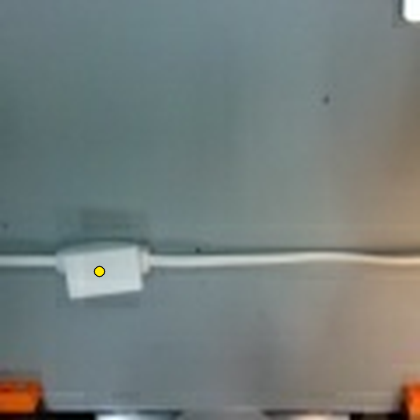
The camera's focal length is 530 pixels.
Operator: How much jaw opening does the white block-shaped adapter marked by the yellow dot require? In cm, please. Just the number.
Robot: 3.3
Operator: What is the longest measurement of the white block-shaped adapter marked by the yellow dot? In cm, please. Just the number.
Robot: 5.6
